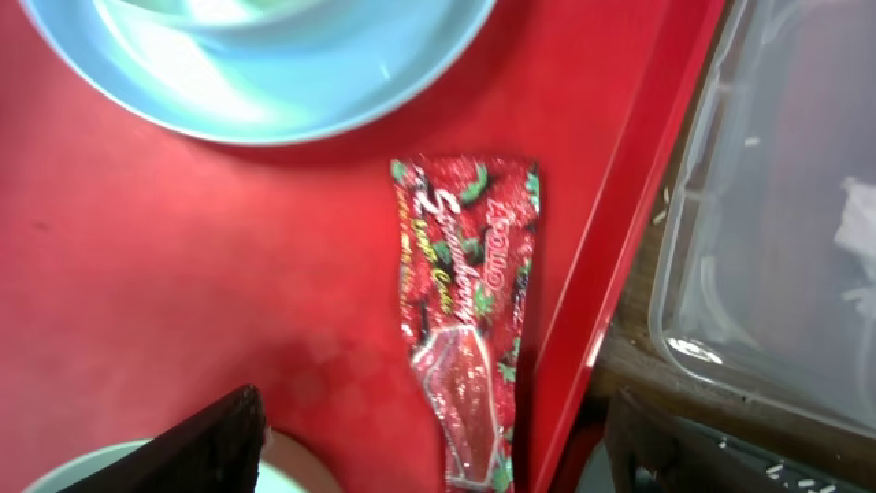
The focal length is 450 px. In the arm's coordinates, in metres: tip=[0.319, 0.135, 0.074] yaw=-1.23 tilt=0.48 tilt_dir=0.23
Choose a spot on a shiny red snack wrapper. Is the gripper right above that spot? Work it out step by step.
Shiny red snack wrapper: pixel (463, 315)
Spot straight below the gripper: (424, 346)
Error right in the image ≈ 0.016 m
Error up in the image ≈ 0.011 m
Image right, in the arm's axes = (cos(yaw), sin(yaw)) = (cos(-1.23), sin(-1.23)) = (0.334, -0.942)
Image up, in the arm's axes = (-sin(yaw), cos(yaw)) = (0.942, 0.334)
Move = error right × image right + error up × image up = 0.016 × (0.334, -0.942) + 0.011 × (0.942, 0.334) = (0.016, -0.011) m
Goal = tip + move = (0.319, 0.135) + (0.016, -0.011) = (0.335, 0.124) m
Length of the move = √(0.016² + (-0.011)²) = 0.019 m
Lined up (within 0.02 m)? 0.019 < 0.02, so yes
